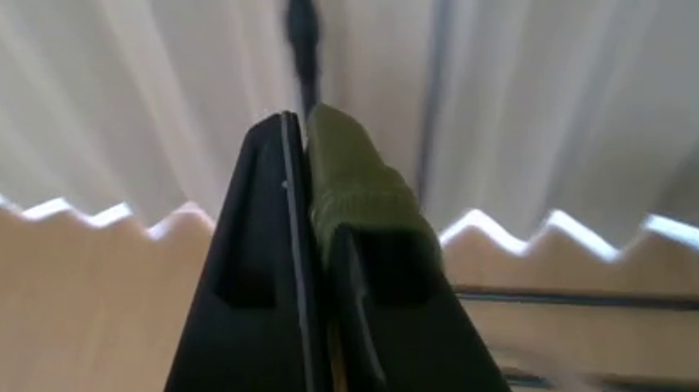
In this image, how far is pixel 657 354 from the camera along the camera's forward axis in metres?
1.19

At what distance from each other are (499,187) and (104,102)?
0.78 metres

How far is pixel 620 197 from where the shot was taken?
1.17 m

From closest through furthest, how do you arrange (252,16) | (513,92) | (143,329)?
1. (252,16)
2. (513,92)
3. (143,329)

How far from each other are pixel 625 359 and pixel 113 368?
1.01 metres

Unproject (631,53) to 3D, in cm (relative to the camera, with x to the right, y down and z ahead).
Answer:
(39.8, -20.7, 88.4)

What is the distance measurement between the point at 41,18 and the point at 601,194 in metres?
1.06

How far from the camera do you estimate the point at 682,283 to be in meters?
1.26

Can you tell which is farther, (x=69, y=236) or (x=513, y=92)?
(x=69, y=236)

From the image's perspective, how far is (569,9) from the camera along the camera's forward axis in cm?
79.8

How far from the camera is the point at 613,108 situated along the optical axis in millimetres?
991

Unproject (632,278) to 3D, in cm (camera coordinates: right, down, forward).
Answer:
(56.2, 16.3, 127.3)

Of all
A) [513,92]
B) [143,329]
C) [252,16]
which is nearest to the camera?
[252,16]

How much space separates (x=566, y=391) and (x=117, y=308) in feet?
3.04

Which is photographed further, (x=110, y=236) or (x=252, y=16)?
(x=110, y=236)

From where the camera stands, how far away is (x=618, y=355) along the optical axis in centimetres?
119.1

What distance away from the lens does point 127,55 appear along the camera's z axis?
0.93 metres

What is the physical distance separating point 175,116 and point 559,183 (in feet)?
2.39

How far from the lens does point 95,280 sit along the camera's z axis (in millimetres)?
1299

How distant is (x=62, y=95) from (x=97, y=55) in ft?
0.42

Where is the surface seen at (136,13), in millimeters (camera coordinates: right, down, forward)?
(-308, -268, 793)

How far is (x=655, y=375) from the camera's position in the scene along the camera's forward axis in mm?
1170
